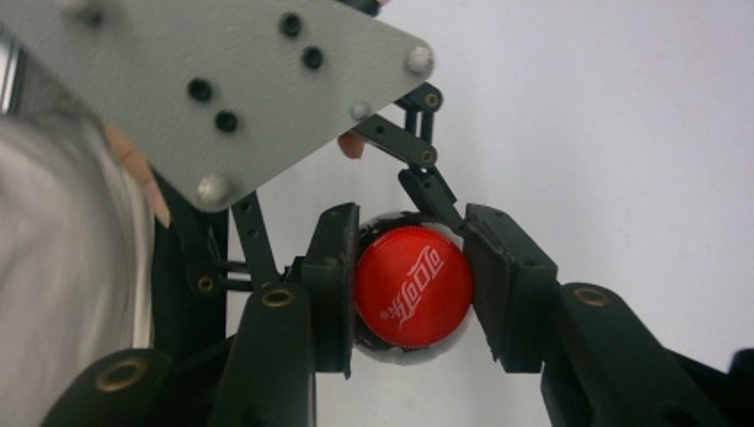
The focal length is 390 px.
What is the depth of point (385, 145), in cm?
15.4
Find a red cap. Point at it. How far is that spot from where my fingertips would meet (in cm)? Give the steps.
Where the fingertips would meet: pixel (406, 235), depth ~ 11.2 cm
Red cap: pixel (415, 285), depth ~ 9.2 cm
Ahead = object depth - fingertip depth = 9.2 - 11.2 = -2.0 cm
Right of the fingertips ~ 0.0 cm
Down from the fingertips ~ 1.1 cm
Distance = sqrt(ahead**2 + right**2 + down**2) = sqrt((-2.0)**2 + 0.0**2 + 1.1**2) = 2.3 cm
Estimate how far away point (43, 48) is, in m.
0.066
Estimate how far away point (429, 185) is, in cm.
16.2
